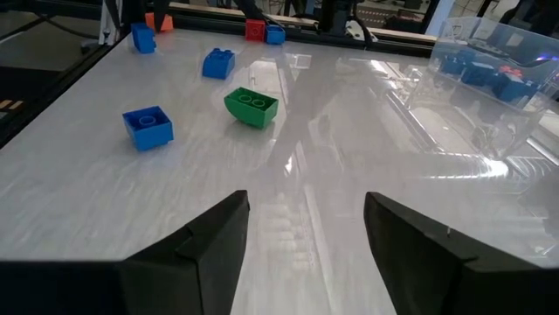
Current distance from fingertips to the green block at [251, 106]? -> About 196 millimeters.
